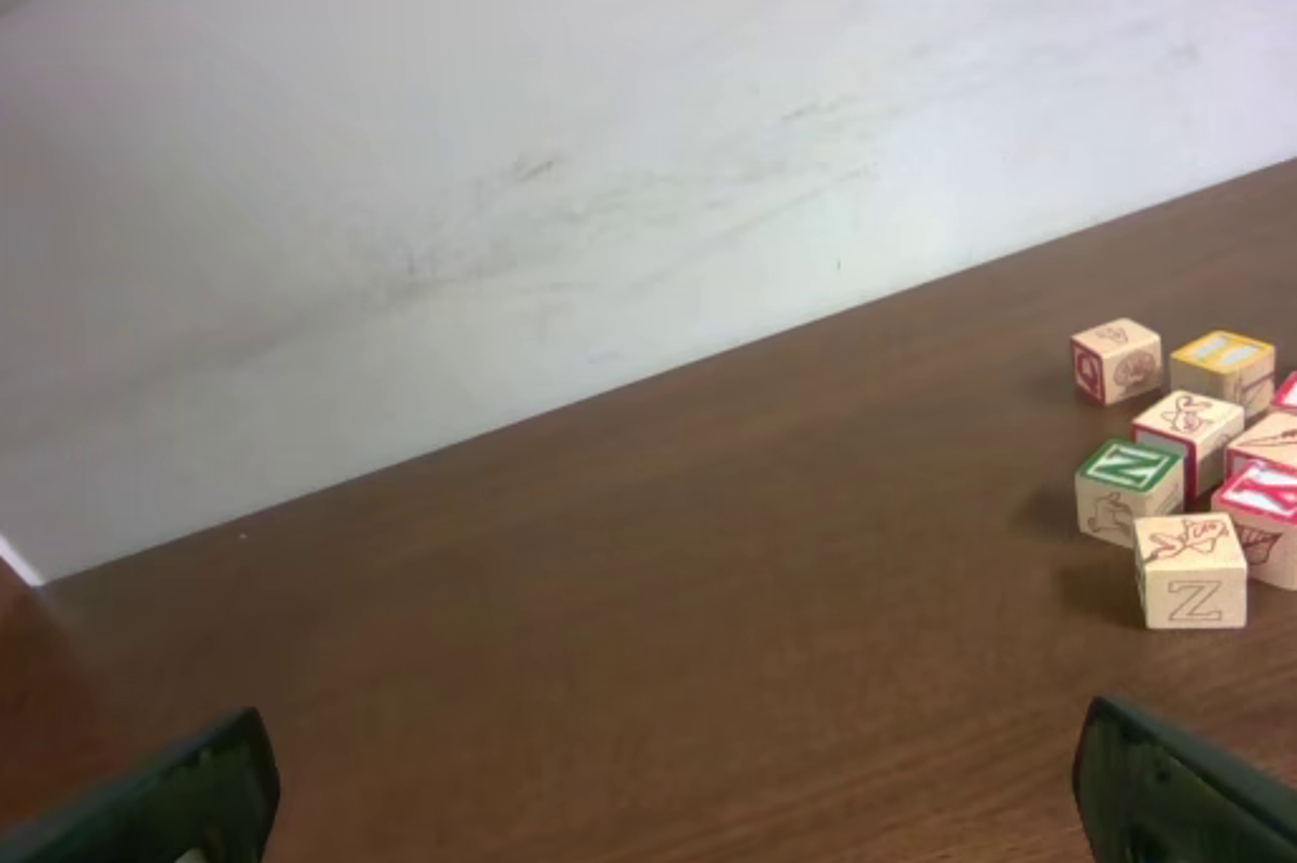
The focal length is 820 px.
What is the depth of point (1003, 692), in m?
0.29
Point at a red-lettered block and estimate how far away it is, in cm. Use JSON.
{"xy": [1280, 503], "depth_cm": 28.1}
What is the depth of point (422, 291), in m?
0.61
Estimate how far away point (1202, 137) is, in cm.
59.8
